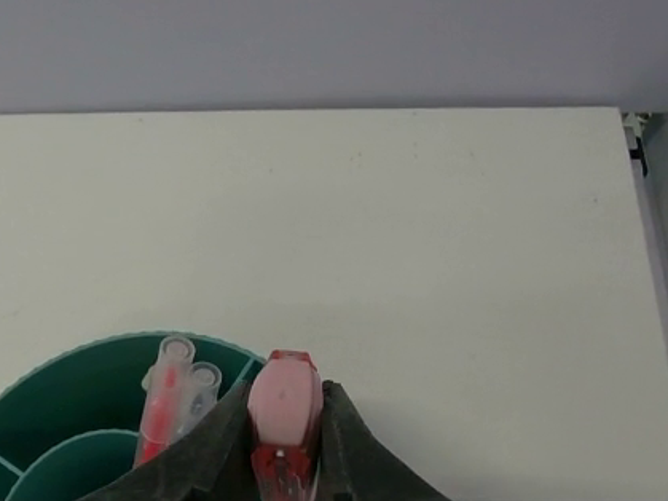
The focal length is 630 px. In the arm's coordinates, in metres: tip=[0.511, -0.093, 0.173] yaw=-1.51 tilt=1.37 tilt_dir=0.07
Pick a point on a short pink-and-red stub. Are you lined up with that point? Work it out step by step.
Short pink-and-red stub: at (286, 417)
Where the gripper would land if it went straight down: (287, 398)
Offset right in the picture ≈ 0.003 m
Offset up in the picture ≈ -0.013 m
Picture right, in the arm's axes = (cos(yaw), sin(yaw)) = (cos(-1.51), sin(-1.51)) = (0.061, -0.998)
Picture up, in the arm's axes = (-sin(yaw), cos(yaw)) = (0.998, 0.061)
Move = offset right * picture right + offset up * picture up = 0.003 * (0.061, -0.998) + (-0.013) * (0.998, 0.061) = (-0.013, -0.004) m
New position = tip + move = (0.511, -0.093) + (-0.013, -0.004) = (0.498, -0.097) m
Distance to move = sqrt((-0.013)^2 + (-0.004)^2) = 0.014 m
Lined up (within 0.02 m)? 0.014 < 0.02, so yes
